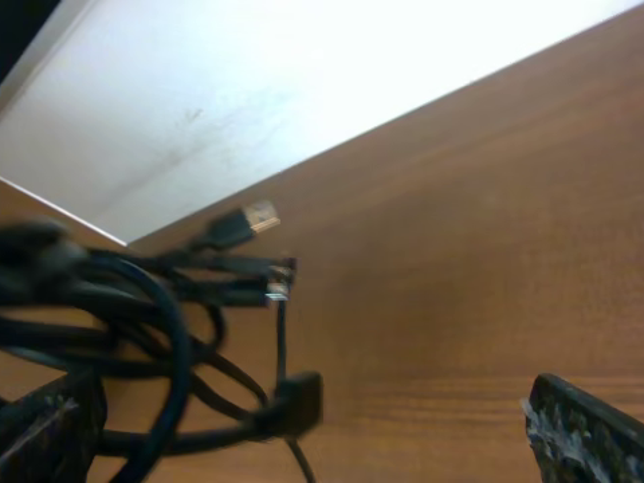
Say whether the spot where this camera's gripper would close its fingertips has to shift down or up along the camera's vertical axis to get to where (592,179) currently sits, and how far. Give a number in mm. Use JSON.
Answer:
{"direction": "up", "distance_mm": 92}

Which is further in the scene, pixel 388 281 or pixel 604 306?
pixel 388 281

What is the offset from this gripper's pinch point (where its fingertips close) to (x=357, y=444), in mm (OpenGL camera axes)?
(35, -161, -324)

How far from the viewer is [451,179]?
1.677ft

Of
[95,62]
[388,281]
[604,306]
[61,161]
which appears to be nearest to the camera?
[604,306]

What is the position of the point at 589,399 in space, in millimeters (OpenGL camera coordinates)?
(48, -29, -78)

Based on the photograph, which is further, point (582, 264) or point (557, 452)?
point (582, 264)

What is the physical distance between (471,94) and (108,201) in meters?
0.765

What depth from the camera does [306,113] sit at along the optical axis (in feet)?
2.140

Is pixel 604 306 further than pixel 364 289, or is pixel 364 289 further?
pixel 364 289

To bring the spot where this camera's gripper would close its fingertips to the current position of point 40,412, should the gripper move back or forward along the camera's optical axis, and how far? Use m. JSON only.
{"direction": "back", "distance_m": 0.021}

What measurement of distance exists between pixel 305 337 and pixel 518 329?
0.252 m

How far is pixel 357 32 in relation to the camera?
1.749 feet

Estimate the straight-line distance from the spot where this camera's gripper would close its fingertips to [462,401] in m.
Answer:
0.325

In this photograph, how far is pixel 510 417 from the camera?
1.135 ft

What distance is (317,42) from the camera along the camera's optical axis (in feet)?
1.809

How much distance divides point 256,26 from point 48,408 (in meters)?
0.559

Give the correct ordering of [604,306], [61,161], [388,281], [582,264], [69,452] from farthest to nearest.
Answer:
[61,161] → [388,281] → [582,264] → [604,306] → [69,452]

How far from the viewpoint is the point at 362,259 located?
1.771ft

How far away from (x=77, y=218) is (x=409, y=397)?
0.921 m

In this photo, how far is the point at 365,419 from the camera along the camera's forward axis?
42.8 centimetres

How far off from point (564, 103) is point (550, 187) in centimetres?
10.7

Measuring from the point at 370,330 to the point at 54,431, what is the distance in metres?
0.419

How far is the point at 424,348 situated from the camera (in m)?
0.426

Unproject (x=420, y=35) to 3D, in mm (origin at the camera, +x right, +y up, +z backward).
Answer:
(120, 250, -525)

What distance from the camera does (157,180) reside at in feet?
2.777

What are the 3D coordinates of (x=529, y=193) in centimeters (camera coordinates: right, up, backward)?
(20.8, 4.8, -43.6)
